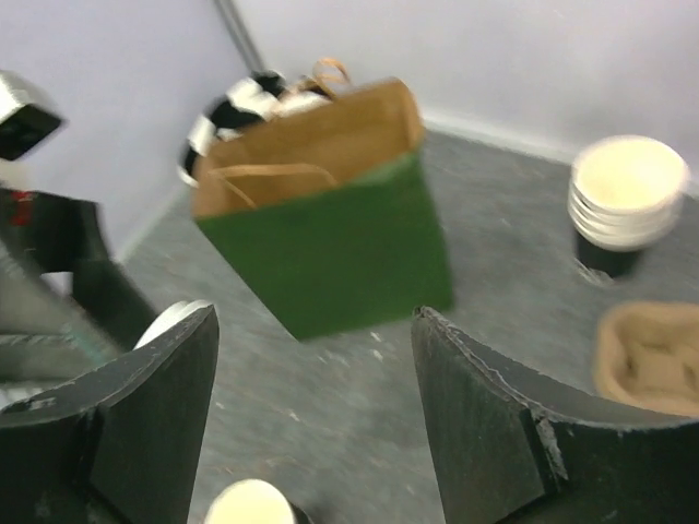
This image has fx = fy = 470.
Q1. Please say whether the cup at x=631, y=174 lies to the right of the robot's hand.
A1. yes

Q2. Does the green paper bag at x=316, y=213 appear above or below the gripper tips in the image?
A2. above

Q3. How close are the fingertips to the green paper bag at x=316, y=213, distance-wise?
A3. 281 millimetres

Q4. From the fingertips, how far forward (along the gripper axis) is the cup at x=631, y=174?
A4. 265 millimetres

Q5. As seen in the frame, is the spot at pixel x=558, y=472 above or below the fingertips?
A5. below

